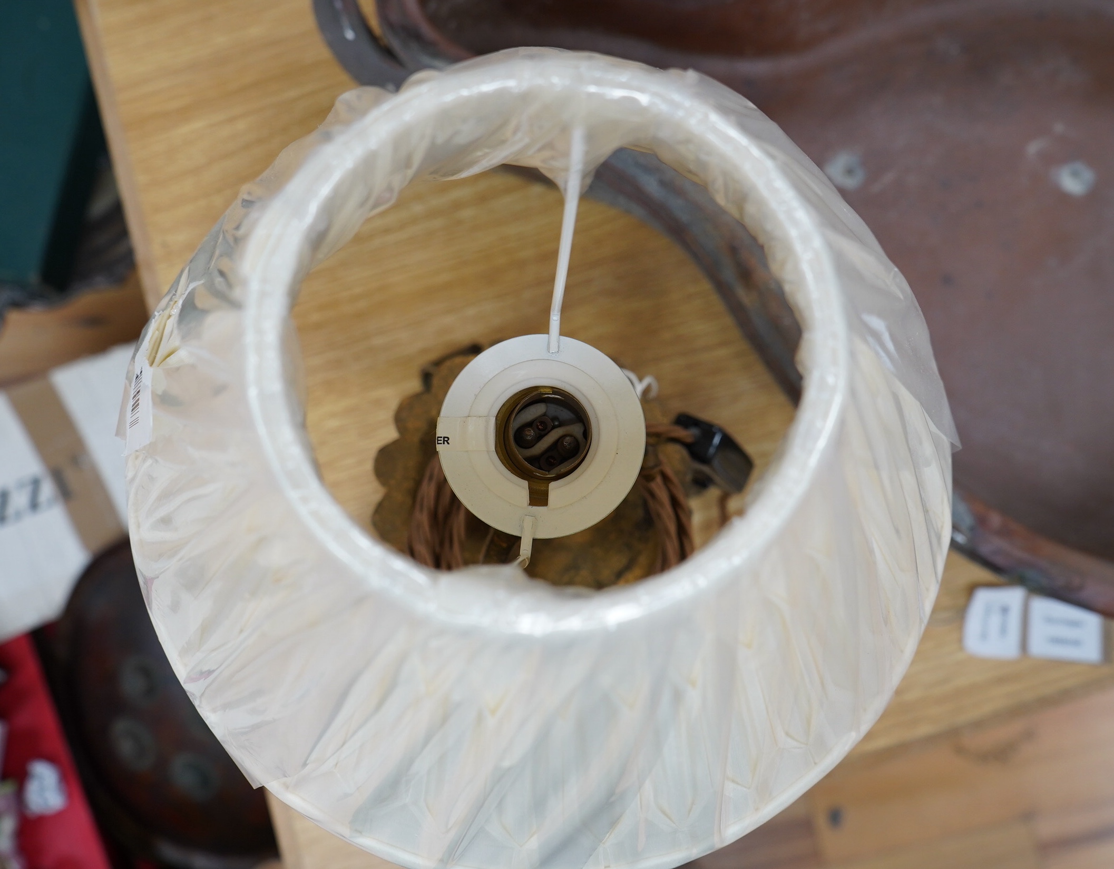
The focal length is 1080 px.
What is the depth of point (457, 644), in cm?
23.9
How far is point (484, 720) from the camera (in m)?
0.251
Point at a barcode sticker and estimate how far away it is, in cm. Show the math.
Pixel: (139, 410)
Edges: (135, 450), (144, 358)
Size in the image = √((144 - 135)² + (450 - 358)²) = 92 px
Real size ≈ 2.3 cm
Depth = focal length × real size / size in the image = 1080 × 2.3 / 92 = 27.0 cm
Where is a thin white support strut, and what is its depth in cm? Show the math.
Pixel: (566, 233)
Edges: (553, 351), (579, 128)
Size in the image = √((579 - 553)² + (351 - 128)²) = 225 px
Real size ≈ 5.8 cm
Depth = focal length × real size / size in the image = 1080 × 5.8 / 225 = 27.8 cm
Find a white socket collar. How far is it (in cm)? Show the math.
Pixel: (495, 471)
Edges: (437, 433), (644, 437)
Size in the image = √((644 - 437)² + (437 - 433)²) = 207 px
Real size ≈ 6.0 cm
Depth = focal length × real size / size in the image = 1080 × 6.0 / 207 = 31.3 cm
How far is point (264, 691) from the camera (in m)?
0.267
